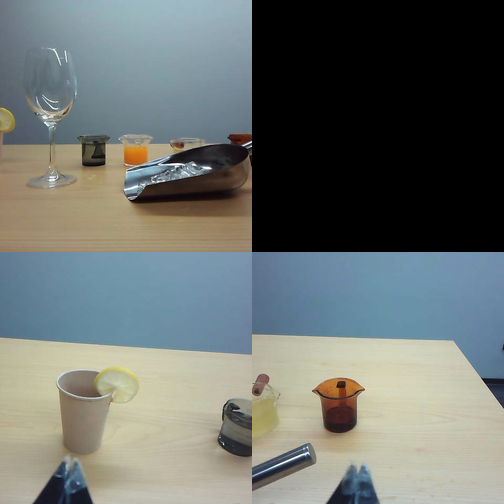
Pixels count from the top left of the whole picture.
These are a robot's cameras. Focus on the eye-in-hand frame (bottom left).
how far to the lemon-slice cup at (84, 411) from the fingertips
19.8 cm, roughly.
